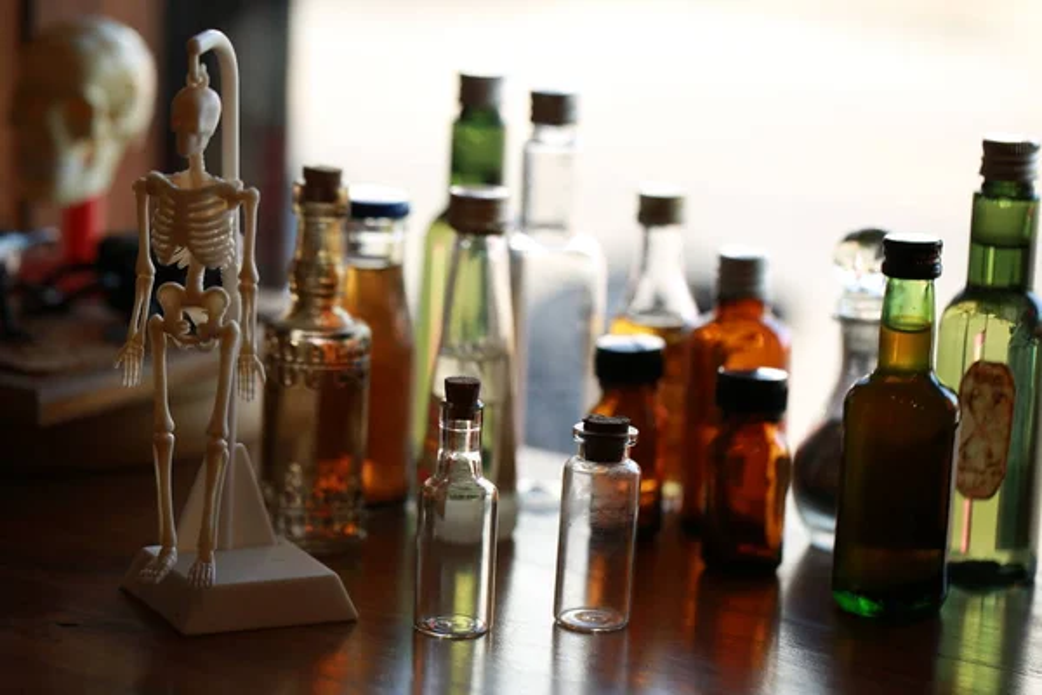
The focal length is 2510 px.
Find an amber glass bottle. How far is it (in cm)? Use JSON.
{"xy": [898, 454], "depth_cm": 74.5}
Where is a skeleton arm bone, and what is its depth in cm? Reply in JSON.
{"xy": [249, 297], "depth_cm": 71.6}
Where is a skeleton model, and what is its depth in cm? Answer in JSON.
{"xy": [216, 313], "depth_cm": 71.5}
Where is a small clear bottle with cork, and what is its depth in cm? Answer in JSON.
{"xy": [316, 383], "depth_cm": 79.2}
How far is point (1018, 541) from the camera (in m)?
0.803
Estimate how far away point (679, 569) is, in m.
0.801
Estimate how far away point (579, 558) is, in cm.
75.1
